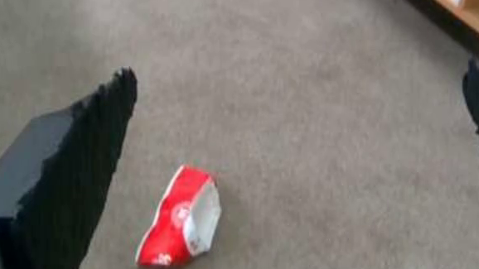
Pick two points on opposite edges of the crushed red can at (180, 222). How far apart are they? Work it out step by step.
Physical size ≈ 10.2 cm
Opposite edges: (156, 210), (212, 238)
Size in pixels = sqrt((212 - 156)^2 + (238 - 210)^2) = 63 px
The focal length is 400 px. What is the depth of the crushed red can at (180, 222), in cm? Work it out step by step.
Depth = focal length * physical size / size in pixels = 400 * 10.2 / 63 = 64.8 cm
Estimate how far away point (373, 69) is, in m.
1.08
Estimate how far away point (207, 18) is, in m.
1.13
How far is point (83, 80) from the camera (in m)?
0.89
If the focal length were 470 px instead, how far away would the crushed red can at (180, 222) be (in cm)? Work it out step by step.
Depth = focal length * physical size / size in pixels = 470 * 10.2 / 63 = 76.1 cm
